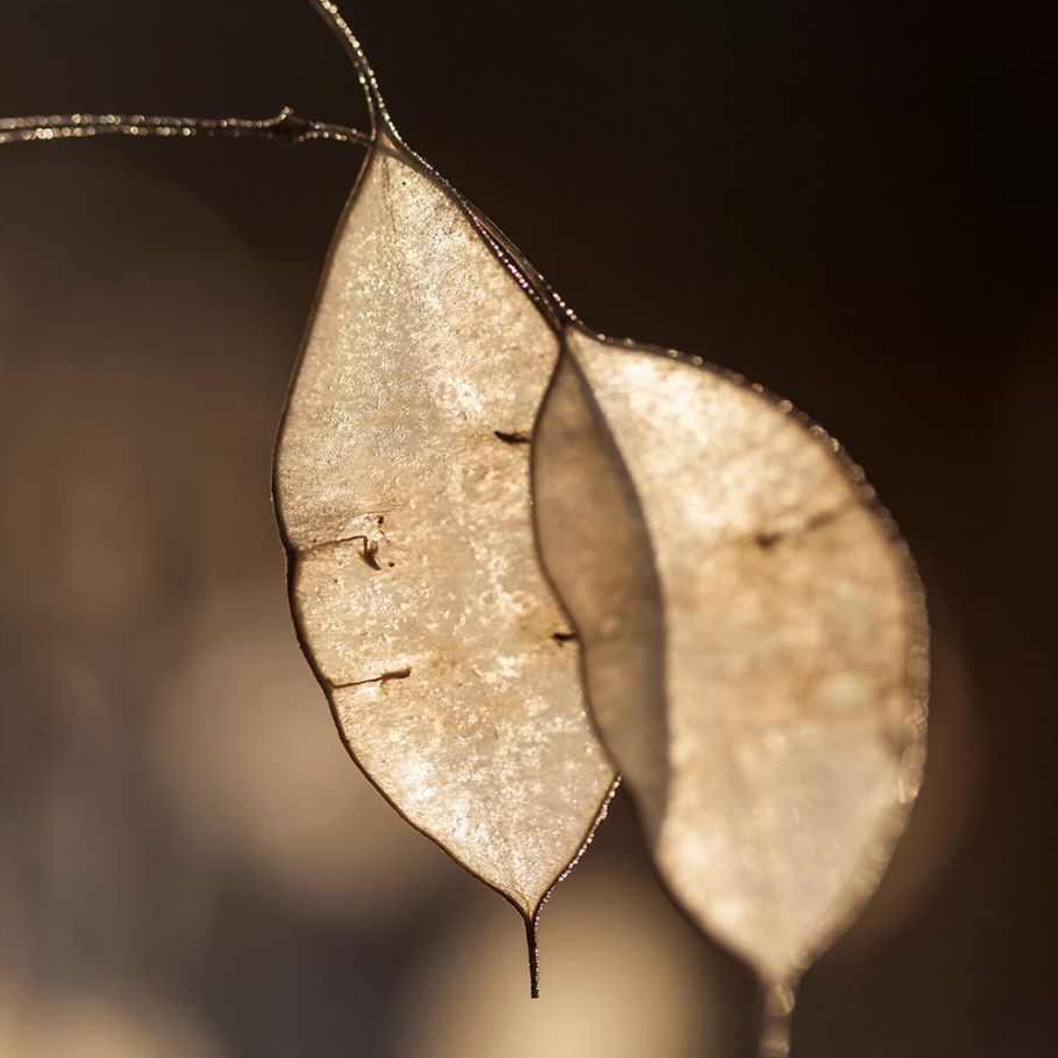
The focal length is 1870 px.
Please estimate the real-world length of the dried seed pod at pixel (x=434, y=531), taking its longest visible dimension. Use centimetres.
Approx. 5.3 cm.
